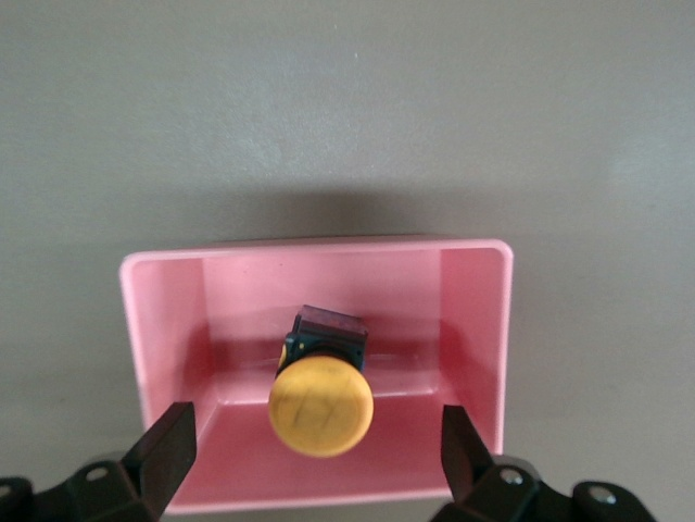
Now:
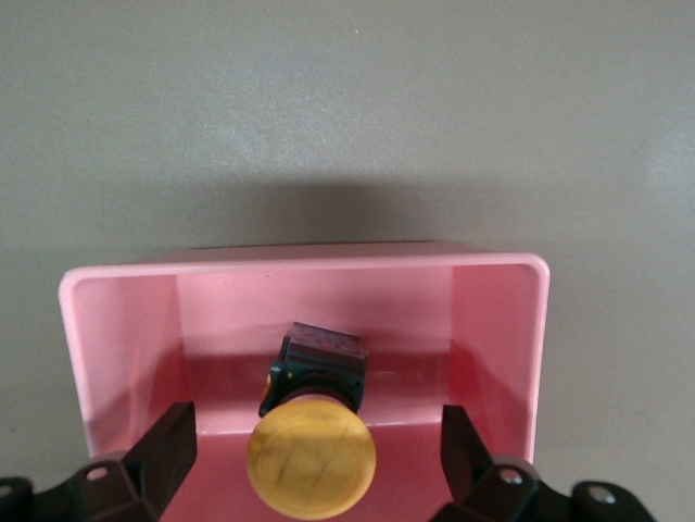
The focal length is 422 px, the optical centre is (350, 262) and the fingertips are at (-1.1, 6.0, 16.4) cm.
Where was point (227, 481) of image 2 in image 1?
[249, 440]
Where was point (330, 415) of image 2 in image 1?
[335, 368]
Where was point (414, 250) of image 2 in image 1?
[405, 238]
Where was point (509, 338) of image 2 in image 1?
[484, 314]
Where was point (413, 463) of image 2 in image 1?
[406, 423]
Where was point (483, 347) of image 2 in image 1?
[464, 323]
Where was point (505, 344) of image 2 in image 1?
[481, 319]
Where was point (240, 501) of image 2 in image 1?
[260, 455]
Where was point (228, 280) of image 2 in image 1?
[247, 268]
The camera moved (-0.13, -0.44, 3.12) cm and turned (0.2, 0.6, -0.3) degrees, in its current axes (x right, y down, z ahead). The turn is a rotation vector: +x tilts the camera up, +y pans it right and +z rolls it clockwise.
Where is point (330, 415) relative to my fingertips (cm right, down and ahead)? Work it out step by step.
Match in image 1: (335, 368)
Lens distortion: small
Without the rotation = (335, 368) rotated by (-0.2, -0.6, 0.3) degrees = (330, 370)
Disparity in y = 370 - 415 = -45 px
Pixels from centre = 370 - 262 = 108 px
Depth = (focal length * move down - pixels from centre * move ahead) / disparity = (422 * (-0.44) - 108 * 3.12) / (-45) = (-185.68 - 336.96) / (-45) = -522.64 / (-45) = 11.6 cm
Right of the camera = (x - centre x) * depth / focal length = (330 - 350) * 11.6 / 422 = -0.5 cm
Down from the camera = (y - centre y) * depth / focal length = (415 - 262) * 11.6 / 422 = 4.2 cm
Offset = (right, down, depth) - fingertips = (-0.5, 4.2, 11.6) - (-1.1, 6.0, 16.4) = (0.6, -1.8, -4.8) cm
Would the fingertips close on that exact spot? no
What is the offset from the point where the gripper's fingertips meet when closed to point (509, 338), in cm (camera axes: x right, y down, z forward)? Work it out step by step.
Match in image 1: (484, 314)
Lens distortion: small
Without the rotation = (484, 314) rotated by (-0.2, -0.6, 0.3) degrees = (479, 316)
Disparity in x = 479 - 509 = -30 px
Pixels from centre = 479 - 350 = 129 px
Depth = (focal length * move right - pixels from centre * move ahead) / disparity = (422 * (-0.13) - 129 * 3.12) / (-30) = (-54.86 - 402.48) / (-30) = -457.34 / (-30) = 15.2 cm
Right of the camera = (x - centre x) * depth / focal length = (509 - 350) * 15.2 / 422 = 5.7 cm
Down from the camera = (y - centre y) * depth / focal length = (338 - 262) * 15.2 / 422 = 2.7 cm
Offset = (right, down, depth) - fingertips = (5.7, 2.7, 15.2) - (-1.1, 6.0, 16.4) = (6.8, -3.3, -1.2) cm
Would the fingertips close on that exact spot? no
